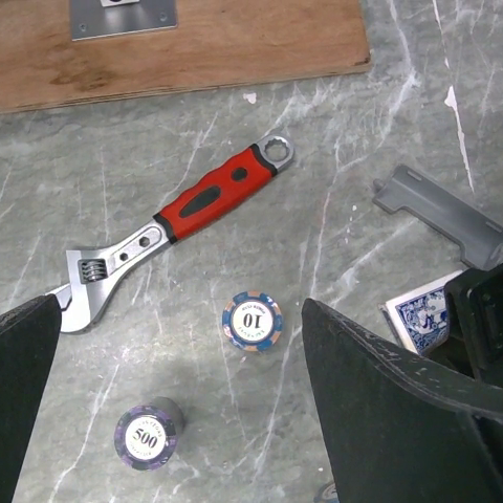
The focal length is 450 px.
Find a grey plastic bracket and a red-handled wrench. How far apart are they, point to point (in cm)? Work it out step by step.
Grey plastic bracket: at (409, 193), depth ≈ 37.5 cm
Red-handled wrench: at (101, 266), depth ≈ 37.4 cm
Difference in the image plane ≈ 26.3 cm
Depth difference = 37.5 − 37.4 = 0.1 cm
Straight-line distance = √(difference in the image plane² + depth difference²) = √(26.3² + 0.1²) = 26.3 cm
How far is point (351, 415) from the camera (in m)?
0.10
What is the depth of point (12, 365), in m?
0.11
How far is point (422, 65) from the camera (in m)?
0.41
